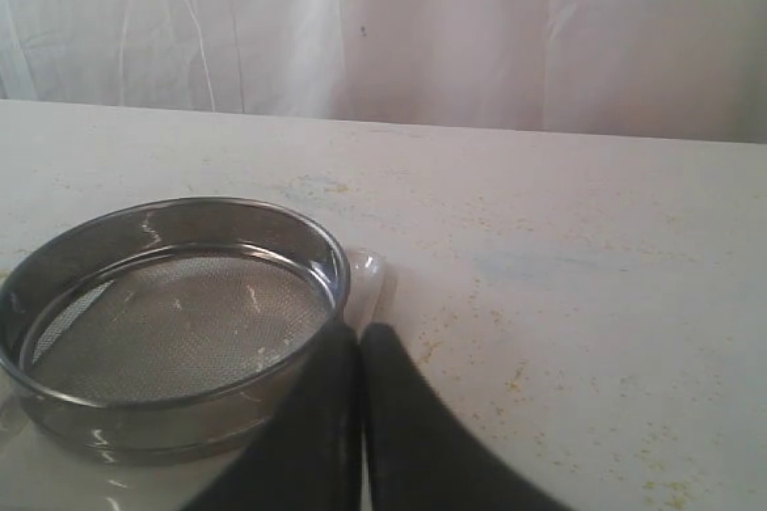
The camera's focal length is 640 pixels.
- After a 0.07m push forward along its pointing axis, is the end effector still shy of the white tray @ [11, 481]?
- Yep
- How far away does the sieve @ [154, 333] sit from the point where this was shot? Tell me briefly.
- Along the camera's viewing axis, the sieve @ [154, 333] is 0.423m out.
- What left/right and up/down correction puts the white tray @ [11, 481] dead ahead of the jaws? Use a full sentence.
- The alignment correction needed for the white tray @ [11, 481] in the end effector's frame is 0.169m left and 0.173m down.
- Tell me whether the sieve @ [154, 333] sits left of the fingers.
- Yep
